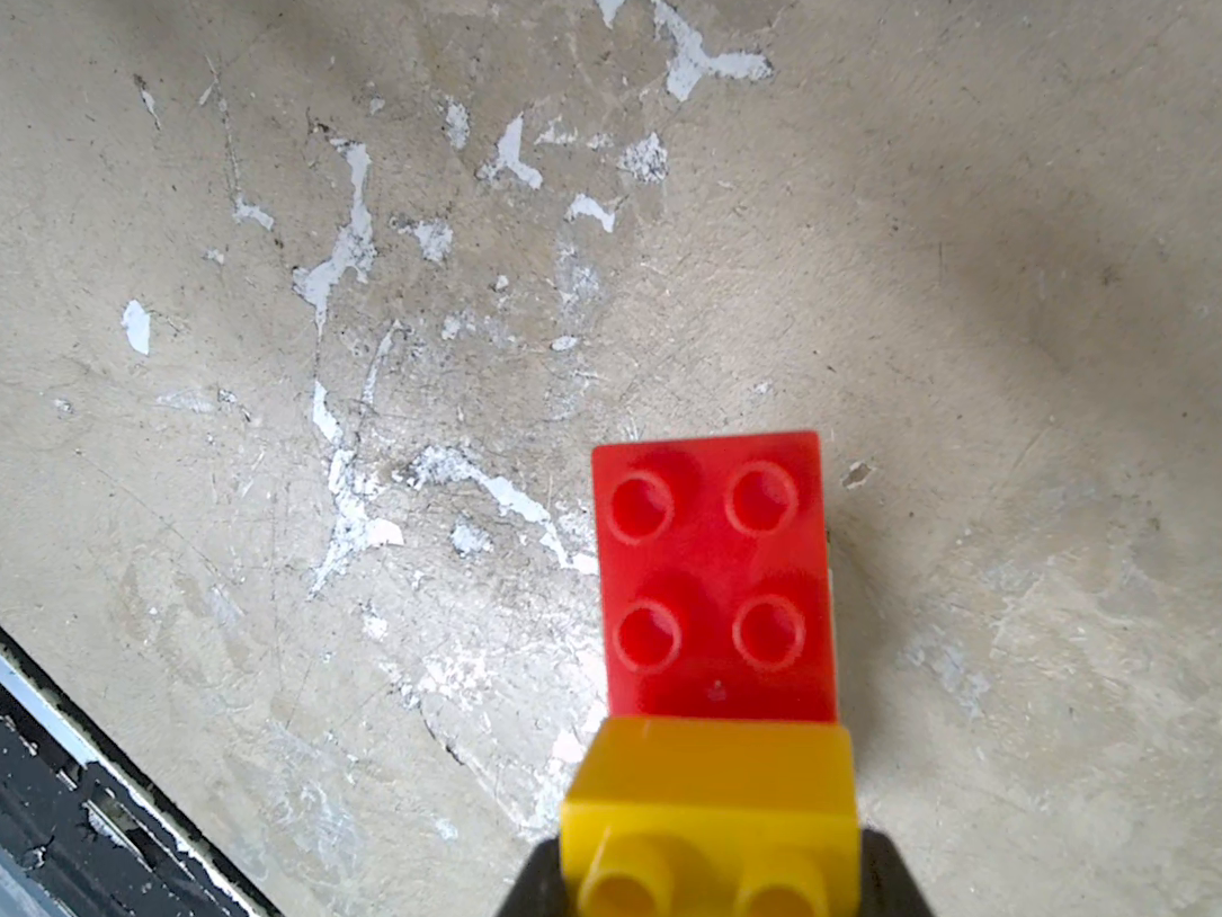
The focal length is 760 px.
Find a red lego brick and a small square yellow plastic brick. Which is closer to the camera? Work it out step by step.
Red lego brick: at (711, 513), depth ≈ 10.2 cm
Small square yellow plastic brick: at (711, 812), depth ≈ 8.0 cm
Depths: 8.0 < 10.2
Closer to the camera: small square yellow plastic brick
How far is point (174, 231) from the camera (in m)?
0.27
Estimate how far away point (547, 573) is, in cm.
25.2
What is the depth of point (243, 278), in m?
0.26
